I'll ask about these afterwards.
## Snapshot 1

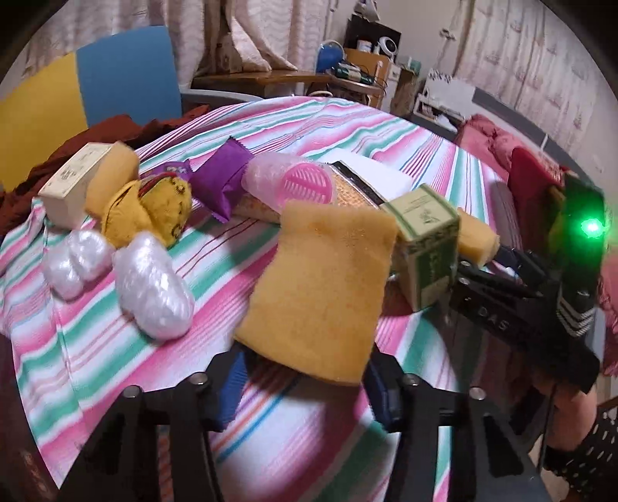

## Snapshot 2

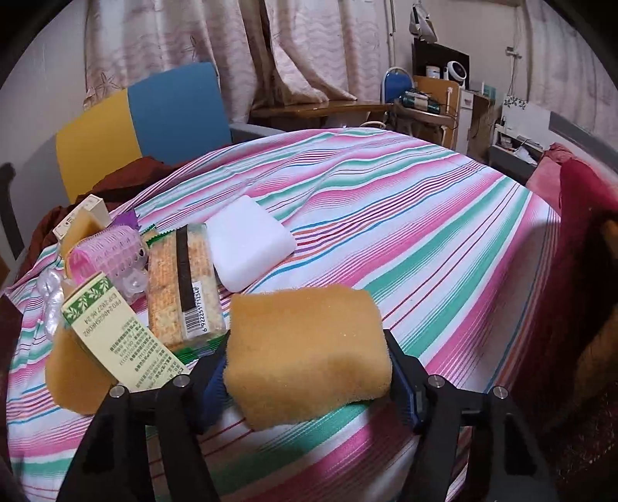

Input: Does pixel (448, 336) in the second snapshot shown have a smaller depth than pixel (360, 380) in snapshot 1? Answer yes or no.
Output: No
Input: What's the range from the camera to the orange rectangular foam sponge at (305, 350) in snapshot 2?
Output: 8.1 centimetres
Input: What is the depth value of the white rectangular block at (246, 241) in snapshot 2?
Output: 16.1 centimetres
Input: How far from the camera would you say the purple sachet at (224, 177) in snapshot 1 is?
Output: 15.3 centimetres
